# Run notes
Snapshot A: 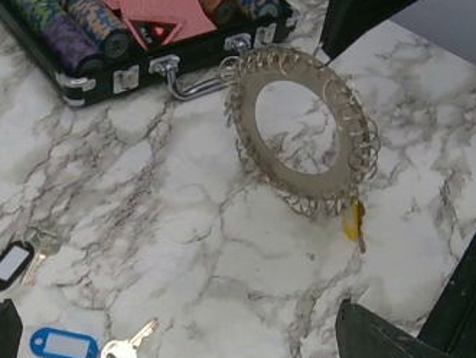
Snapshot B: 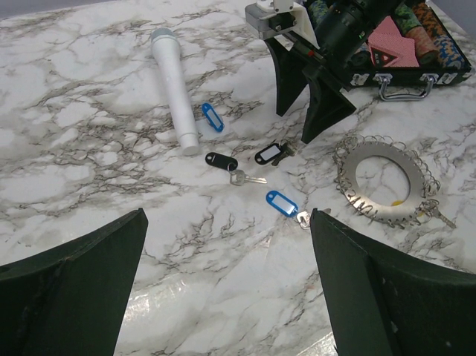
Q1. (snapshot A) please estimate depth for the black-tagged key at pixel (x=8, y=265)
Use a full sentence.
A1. The distance from the camera to the black-tagged key at pixel (x=8, y=265) comes out to 0.418 m.

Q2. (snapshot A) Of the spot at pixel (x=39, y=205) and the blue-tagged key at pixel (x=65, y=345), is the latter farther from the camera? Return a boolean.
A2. false

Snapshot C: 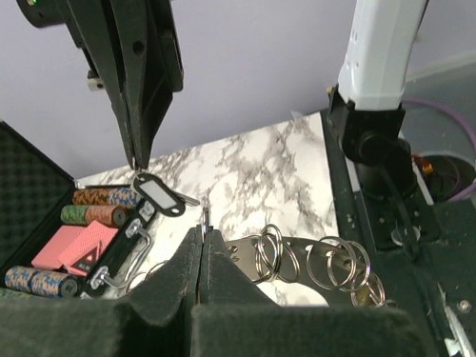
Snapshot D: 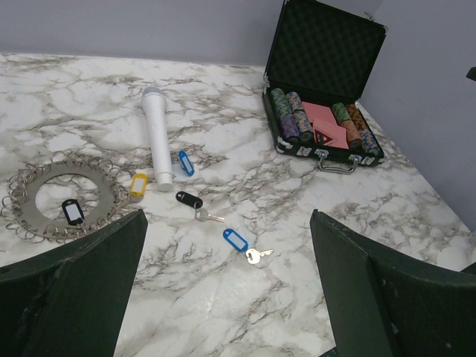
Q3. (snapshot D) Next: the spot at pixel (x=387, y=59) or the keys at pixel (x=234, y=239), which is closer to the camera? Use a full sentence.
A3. Measured from the camera, the closer of the spot at pixel (x=387, y=59) and the keys at pixel (x=234, y=239) is the keys at pixel (x=234, y=239).

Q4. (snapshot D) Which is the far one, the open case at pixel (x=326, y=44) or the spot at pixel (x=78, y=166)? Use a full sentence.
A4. Between the open case at pixel (x=326, y=44) and the spot at pixel (x=78, y=166), the greater distance from the camera belongs to the open case at pixel (x=326, y=44).

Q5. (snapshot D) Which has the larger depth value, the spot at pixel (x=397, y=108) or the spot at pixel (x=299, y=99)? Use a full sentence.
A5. Between the spot at pixel (x=397, y=108) and the spot at pixel (x=299, y=99), the object deeper in the scene is the spot at pixel (x=397, y=108).

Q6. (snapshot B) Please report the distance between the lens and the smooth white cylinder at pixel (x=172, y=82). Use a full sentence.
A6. Looking through the camera, the smooth white cylinder at pixel (x=172, y=82) is about 0.443 m away.

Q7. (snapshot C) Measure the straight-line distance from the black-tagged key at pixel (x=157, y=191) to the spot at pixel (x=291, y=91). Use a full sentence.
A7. The black-tagged key at pixel (x=157, y=191) and the spot at pixel (x=291, y=91) are 0.541 m apart.

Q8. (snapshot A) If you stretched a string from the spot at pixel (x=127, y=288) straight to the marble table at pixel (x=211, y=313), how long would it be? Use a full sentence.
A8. The spot at pixel (x=127, y=288) and the marble table at pixel (x=211, y=313) are 0.068 m apart.

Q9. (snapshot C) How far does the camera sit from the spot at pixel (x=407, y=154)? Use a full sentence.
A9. The range from the camera to the spot at pixel (x=407, y=154) is 0.434 m.

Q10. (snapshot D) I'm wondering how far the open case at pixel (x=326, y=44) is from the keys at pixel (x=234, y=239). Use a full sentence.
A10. Between the keys at pixel (x=234, y=239) and the open case at pixel (x=326, y=44), the distance is 0.569 m.

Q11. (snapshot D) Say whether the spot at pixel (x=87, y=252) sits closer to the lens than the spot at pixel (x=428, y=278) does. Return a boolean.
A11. false

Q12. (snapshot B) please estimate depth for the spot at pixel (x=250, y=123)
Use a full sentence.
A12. The camera sees the spot at pixel (x=250, y=123) at a depth of 0.466 m.

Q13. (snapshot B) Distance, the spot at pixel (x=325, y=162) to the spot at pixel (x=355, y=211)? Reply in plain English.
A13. Straight-line distance, the spot at pixel (x=325, y=162) to the spot at pixel (x=355, y=211): 0.086 m.

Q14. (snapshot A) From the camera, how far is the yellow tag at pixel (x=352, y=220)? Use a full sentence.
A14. Seen from the camera, the yellow tag at pixel (x=352, y=220) lies at a depth of 0.528 m.

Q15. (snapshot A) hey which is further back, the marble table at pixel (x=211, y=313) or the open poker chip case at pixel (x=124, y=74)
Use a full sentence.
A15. Looking at the marble table at pixel (x=211, y=313) and the open poker chip case at pixel (x=124, y=74), the one further back is the open poker chip case.

